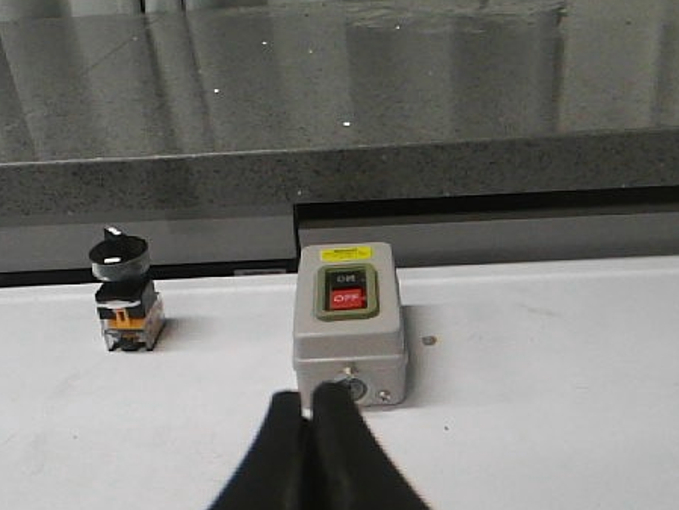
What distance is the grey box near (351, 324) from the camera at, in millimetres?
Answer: 382
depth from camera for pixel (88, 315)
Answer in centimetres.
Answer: 50.0
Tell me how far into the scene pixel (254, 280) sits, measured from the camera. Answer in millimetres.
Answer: 530
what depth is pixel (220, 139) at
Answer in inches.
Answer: 20.2
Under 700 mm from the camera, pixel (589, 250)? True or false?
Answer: true
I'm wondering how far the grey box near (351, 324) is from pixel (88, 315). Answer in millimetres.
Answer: 212
